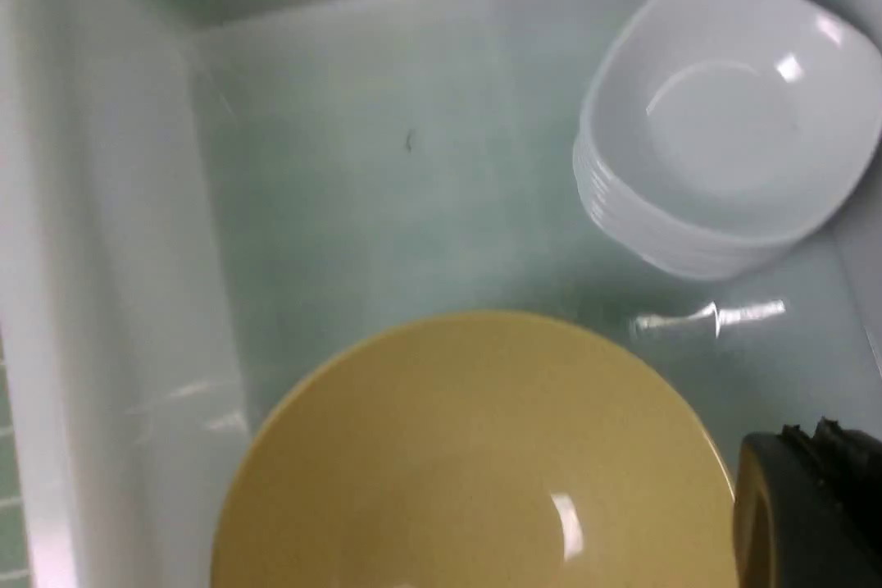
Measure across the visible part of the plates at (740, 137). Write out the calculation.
Real size ≈ 12.4 cm
Opposite edges: (606, 54), (843, 202)
Size in pixels = √((843 − 606)² + (202 − 54)²) = 279 px
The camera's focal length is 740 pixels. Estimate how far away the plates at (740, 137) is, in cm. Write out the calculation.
Depth = focal length × real size ÷ size in pixels = 740 × 12.4 ÷ 279 = 32.9 cm
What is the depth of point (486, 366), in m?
0.34
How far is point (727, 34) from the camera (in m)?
0.34
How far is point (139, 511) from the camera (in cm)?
28.6
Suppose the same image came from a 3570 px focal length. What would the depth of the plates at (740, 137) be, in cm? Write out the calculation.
Depth = focal length × real size ÷ size in pixels = 3570 × 12.4 ÷ 279 = 158.7 cm
